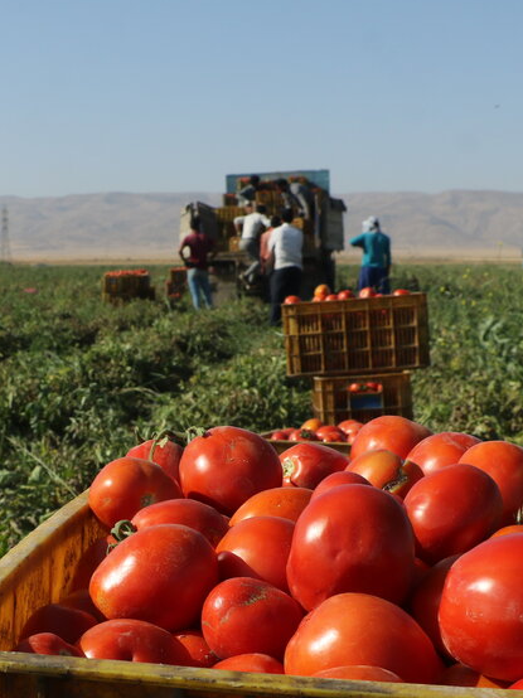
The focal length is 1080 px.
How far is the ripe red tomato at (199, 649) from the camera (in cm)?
213.9
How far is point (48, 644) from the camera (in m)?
1.91
